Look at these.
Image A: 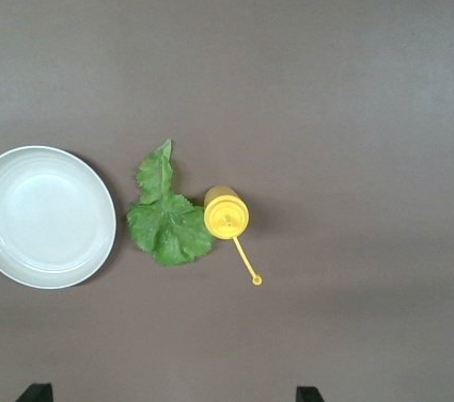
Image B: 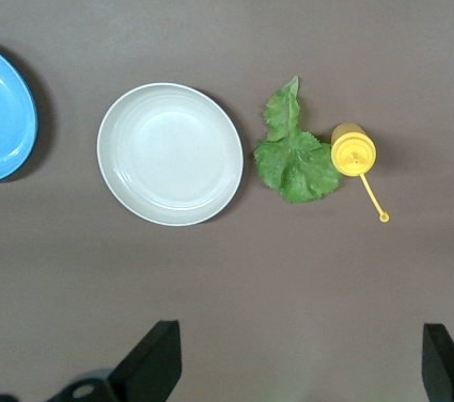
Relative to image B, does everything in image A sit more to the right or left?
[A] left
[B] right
A

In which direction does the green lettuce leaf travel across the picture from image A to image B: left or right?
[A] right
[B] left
A

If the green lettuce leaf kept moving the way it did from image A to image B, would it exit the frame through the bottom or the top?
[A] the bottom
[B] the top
B

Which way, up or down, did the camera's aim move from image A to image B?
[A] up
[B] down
B

